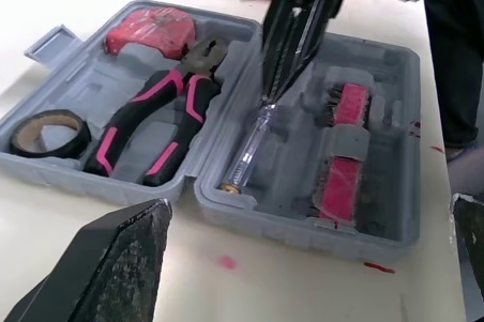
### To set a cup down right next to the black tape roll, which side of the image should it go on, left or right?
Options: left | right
left

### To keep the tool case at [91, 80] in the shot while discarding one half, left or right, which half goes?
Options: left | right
right

